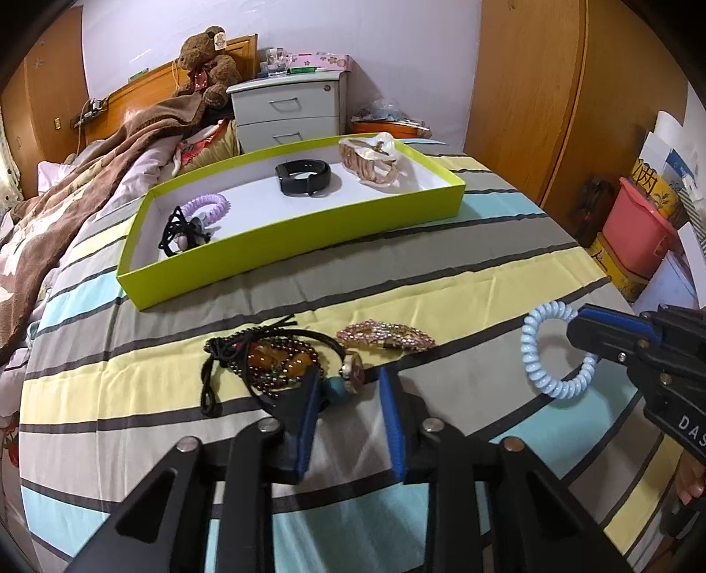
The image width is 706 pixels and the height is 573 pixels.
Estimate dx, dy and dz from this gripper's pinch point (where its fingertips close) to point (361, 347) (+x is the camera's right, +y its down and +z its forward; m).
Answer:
(0.007, -0.011, 0.013)

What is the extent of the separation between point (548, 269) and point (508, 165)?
815mm

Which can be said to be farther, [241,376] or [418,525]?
[241,376]

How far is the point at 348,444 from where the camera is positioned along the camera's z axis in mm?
111

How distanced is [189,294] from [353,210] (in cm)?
12.7

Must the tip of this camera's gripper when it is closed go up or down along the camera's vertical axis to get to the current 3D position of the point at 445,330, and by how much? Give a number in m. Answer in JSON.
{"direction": "up", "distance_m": 0.019}

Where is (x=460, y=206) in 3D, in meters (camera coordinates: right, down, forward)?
(0.108, -0.094, 0.236)

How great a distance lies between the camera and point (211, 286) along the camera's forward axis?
0.17 meters

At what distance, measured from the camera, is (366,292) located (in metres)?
0.17

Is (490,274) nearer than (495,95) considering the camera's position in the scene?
Yes

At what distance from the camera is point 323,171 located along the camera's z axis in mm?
235

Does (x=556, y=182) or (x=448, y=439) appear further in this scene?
(x=556, y=182)

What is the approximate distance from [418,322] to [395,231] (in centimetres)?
8.7

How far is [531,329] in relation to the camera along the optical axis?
0.12m

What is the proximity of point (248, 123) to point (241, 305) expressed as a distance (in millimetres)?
964

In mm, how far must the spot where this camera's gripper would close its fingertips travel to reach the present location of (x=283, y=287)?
73

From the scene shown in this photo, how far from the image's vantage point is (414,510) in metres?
0.09

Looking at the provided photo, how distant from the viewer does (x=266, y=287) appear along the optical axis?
0.17 m

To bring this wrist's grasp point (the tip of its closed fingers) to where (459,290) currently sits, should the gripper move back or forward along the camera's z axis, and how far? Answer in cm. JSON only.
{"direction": "forward", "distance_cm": 3.8}

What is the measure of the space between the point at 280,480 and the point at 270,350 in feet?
0.25

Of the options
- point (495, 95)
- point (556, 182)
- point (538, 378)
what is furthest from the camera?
point (495, 95)

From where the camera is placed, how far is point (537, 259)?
0.19m

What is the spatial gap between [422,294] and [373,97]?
1.34 meters

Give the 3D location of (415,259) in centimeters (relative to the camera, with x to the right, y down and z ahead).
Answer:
(4.7, -3.1, 18.7)

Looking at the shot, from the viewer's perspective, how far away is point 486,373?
132 mm

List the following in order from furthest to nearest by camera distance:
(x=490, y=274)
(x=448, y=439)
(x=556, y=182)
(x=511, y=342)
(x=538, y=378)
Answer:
(x=556, y=182)
(x=490, y=274)
(x=511, y=342)
(x=538, y=378)
(x=448, y=439)

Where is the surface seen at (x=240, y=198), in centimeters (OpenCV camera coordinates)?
(-10.7, -10.3, 23.8)
